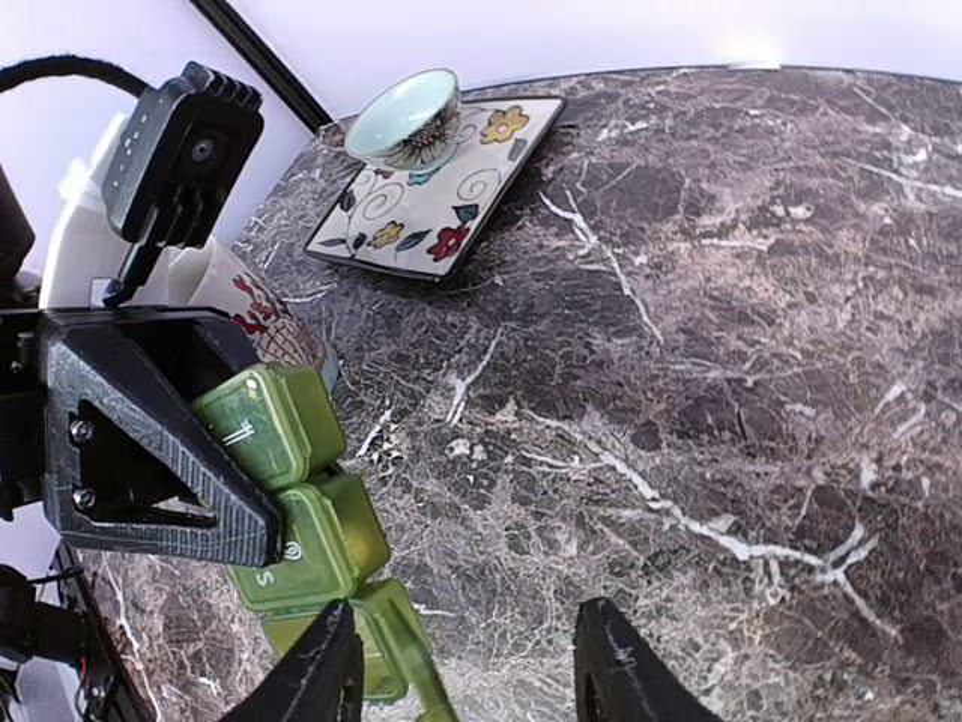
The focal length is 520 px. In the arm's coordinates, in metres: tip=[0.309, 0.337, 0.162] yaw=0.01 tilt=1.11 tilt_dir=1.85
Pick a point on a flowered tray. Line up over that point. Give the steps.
Flowered tray: at (406, 224)
Where the gripper would land: (627, 641)
Offset right in the picture ≈ -0.133 m
Offset up in the picture ≈ 0.330 m
Picture right, in the arm's axes = (cos(yaw), sin(yaw)) = (cos(0.01), sin(0.01)) = (1.000, 0.010)
Picture up, in the arm's axes = (-sin(yaw), cos(yaw)) = (-0.010, 1.000)
Move = offset right × picture right + offset up × picture up = -0.133 × (1.000, 0.010) + 0.330 × (-0.010, 1.000) = (-0.136, 0.329) m
Goal = tip + move = (0.309, 0.337) + (-0.136, 0.329) = (0.173, 0.666) m
Length of the move = √((-0.136)² + 0.329²) = 0.356 m
Lined up to begin with (within 0.02 m)? 0.356 ≥ 0.02, so no
